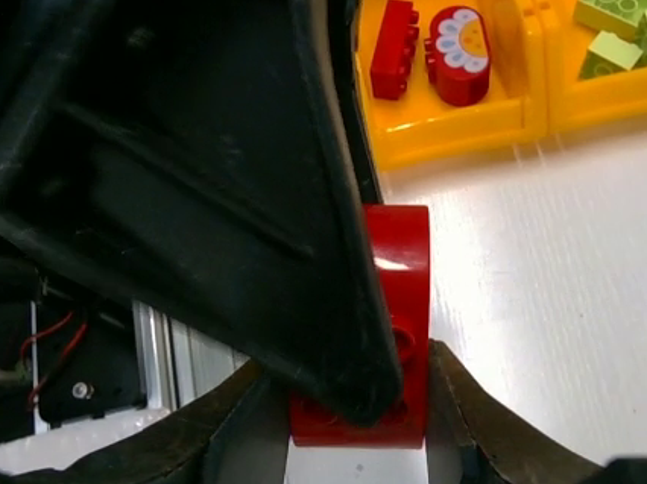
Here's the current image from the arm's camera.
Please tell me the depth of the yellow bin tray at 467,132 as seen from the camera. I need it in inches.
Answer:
15.0 inches
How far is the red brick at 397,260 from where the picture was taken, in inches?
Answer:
5.0 inches
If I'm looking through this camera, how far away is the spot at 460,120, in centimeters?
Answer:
37.7 centimeters
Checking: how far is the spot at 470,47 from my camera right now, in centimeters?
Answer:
40.5 centimeters
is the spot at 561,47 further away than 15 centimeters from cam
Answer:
yes
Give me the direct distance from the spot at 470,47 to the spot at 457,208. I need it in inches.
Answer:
4.3 inches
